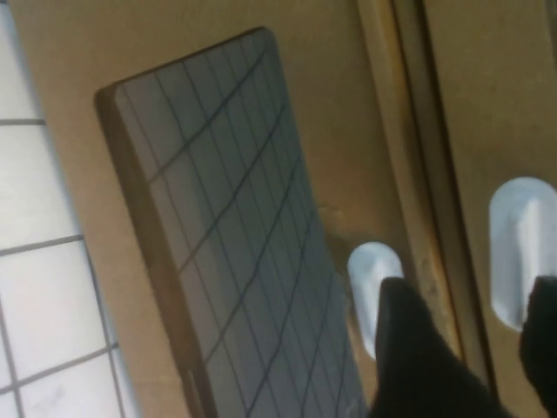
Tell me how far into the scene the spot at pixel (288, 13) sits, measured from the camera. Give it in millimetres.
~151 mm
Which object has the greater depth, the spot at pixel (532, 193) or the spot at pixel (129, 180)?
the spot at pixel (129, 180)
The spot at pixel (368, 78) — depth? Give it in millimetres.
~143 mm
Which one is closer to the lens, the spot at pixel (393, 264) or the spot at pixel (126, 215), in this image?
the spot at pixel (393, 264)
